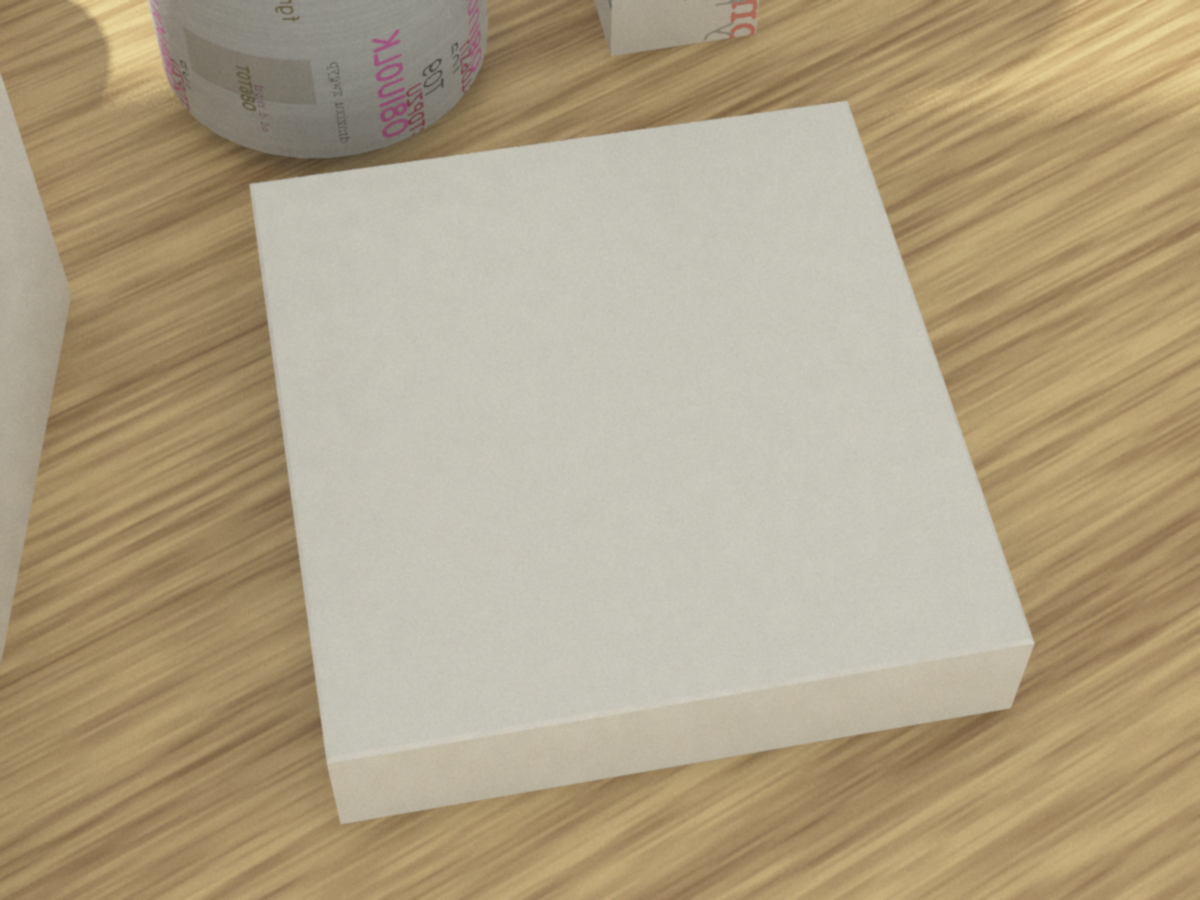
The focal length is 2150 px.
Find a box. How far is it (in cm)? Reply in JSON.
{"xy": [620, 462], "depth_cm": 41.8}
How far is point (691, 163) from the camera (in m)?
0.461
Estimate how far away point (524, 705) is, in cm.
38.9
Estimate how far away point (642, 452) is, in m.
0.419
